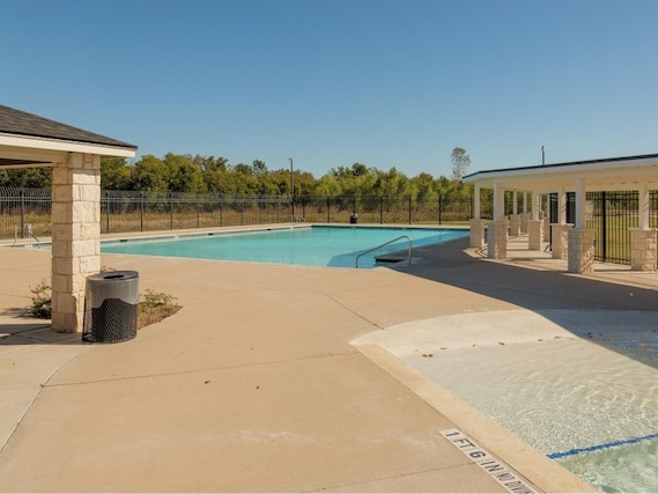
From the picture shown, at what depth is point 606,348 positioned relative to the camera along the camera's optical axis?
25.0 feet

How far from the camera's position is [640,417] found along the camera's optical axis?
5.22m

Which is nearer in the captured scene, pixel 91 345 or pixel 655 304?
pixel 91 345

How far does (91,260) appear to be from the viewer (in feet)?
25.3

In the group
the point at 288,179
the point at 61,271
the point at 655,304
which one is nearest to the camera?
the point at 61,271

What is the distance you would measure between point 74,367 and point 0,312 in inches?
159

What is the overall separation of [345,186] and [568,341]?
51.4 m

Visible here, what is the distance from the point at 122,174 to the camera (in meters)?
46.4

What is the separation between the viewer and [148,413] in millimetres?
4595

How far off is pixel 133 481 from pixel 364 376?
8.68ft

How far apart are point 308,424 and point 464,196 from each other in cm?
4588

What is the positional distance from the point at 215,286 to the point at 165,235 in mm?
19777

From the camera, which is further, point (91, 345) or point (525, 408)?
point (91, 345)

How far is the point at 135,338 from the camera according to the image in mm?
7235

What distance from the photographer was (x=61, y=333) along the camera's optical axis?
752 centimetres

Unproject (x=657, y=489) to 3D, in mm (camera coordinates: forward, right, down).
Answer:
(3837, 2242, 1657)

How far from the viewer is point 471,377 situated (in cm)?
647

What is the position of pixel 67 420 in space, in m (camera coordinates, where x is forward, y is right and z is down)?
(4.45, -2.06, 1.37)

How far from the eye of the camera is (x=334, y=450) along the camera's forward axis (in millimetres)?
3891

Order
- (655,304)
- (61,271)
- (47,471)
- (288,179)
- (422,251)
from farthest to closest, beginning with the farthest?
(288,179), (422,251), (655,304), (61,271), (47,471)

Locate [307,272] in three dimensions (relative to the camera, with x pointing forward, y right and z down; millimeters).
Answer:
(13869, -539, 626)

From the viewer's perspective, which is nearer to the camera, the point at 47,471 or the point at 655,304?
the point at 47,471

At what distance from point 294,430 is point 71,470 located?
153cm
